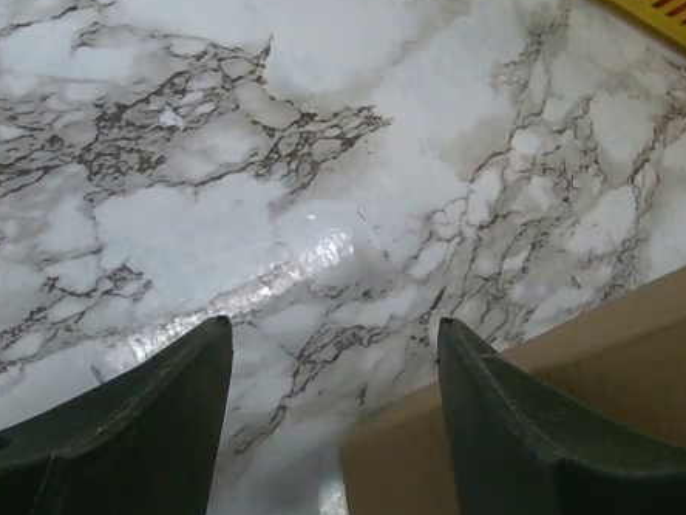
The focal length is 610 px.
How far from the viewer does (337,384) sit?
0.670ft

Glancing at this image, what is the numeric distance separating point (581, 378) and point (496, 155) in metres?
0.179

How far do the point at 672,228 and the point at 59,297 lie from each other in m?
0.320

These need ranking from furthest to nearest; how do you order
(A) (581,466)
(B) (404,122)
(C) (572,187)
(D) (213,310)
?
(C) (572,187) > (B) (404,122) > (D) (213,310) > (A) (581,466)

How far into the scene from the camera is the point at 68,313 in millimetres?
169

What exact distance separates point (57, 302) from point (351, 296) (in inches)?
3.76

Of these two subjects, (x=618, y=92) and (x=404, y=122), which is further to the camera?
(x=618, y=92)

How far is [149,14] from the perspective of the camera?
21.0cm

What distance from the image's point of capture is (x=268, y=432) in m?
0.188

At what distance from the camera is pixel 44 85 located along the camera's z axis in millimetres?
184

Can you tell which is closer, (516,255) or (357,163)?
(357,163)

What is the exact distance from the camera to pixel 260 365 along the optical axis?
192 millimetres

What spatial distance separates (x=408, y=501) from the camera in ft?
0.550

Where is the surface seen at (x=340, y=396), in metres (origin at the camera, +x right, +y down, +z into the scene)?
(-0.001, 0.047, 0.203)

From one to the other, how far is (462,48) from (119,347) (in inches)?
8.33

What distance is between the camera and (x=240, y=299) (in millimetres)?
196

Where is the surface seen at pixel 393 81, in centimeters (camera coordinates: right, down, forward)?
(2.2, -7.6, 26.0)

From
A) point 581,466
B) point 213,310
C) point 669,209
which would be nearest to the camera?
point 581,466

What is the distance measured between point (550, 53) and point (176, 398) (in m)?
0.299

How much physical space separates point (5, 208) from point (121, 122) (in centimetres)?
4.4

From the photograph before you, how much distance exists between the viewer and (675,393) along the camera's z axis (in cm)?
10.3

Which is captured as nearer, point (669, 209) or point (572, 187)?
point (572, 187)

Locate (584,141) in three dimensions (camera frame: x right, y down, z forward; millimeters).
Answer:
(130, -62, 321)
